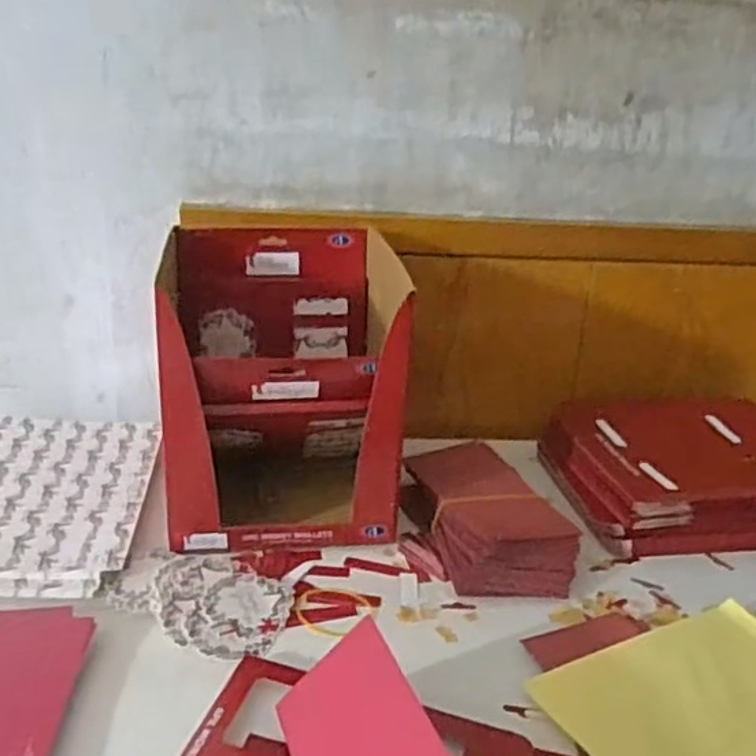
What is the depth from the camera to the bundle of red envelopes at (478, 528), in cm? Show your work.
Edge pixels: (408, 456), (561, 597)
Actual size across the line of sight: about 19.7 cm
Size in pixels = sqrt((561 - 408)^2 + (597 - 456)^2) = 208 px
Focal length: about 770 px
Distance from the camera = focal length * actual size / size in pixels = 770 * 19.7 / 208 = 72.9 cm
